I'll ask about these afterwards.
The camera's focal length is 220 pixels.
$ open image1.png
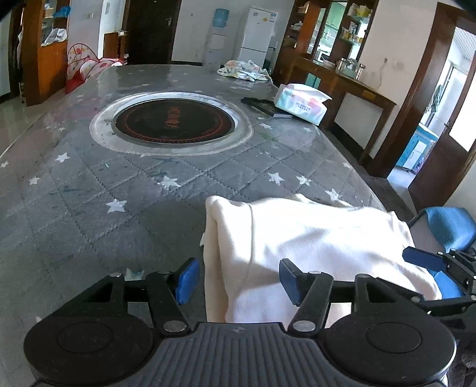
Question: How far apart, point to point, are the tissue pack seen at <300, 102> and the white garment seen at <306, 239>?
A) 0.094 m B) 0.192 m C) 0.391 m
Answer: C)

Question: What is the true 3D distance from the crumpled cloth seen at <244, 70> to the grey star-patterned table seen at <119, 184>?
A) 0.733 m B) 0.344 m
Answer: A)

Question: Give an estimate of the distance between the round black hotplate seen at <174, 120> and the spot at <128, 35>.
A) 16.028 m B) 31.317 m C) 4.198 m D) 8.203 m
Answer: C)

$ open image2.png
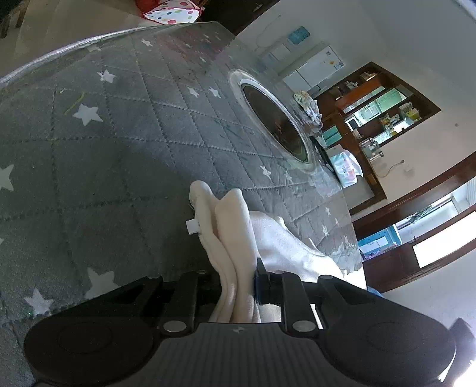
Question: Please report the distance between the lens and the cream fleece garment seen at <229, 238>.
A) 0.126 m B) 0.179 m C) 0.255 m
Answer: A)

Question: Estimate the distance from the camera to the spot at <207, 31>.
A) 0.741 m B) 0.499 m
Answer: B)

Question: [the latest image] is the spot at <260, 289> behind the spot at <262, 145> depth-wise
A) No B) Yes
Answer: A)

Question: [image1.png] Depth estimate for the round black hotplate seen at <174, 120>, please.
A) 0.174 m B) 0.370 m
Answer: B)

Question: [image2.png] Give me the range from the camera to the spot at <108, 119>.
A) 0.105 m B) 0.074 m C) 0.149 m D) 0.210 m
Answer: C)

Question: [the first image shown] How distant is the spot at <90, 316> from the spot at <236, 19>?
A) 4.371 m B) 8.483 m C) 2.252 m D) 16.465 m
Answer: A)

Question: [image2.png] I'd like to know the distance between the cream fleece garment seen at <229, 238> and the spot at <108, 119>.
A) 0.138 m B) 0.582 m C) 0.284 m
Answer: A)

